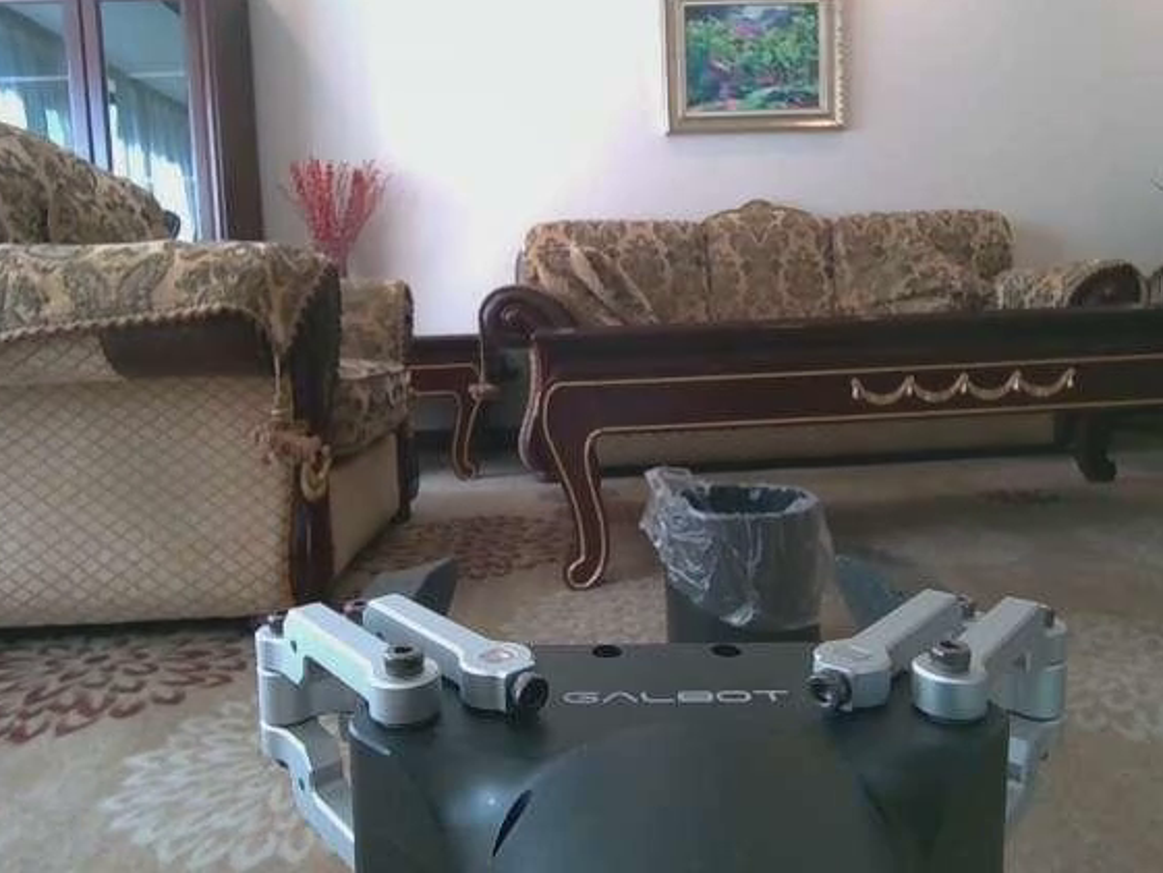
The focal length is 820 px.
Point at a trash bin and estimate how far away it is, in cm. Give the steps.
Position in the image: (743, 550)
Edges: (660, 554), (830, 554)
Apparent size = 830 - 660 = 170 px
Actual size: about 22.8 cm
Distance = focal length * actual size / apparent size = 820 * 22.8 / 170 = 110.0 cm
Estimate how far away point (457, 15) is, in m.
3.57
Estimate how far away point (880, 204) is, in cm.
370.1
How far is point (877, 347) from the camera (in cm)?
160.6
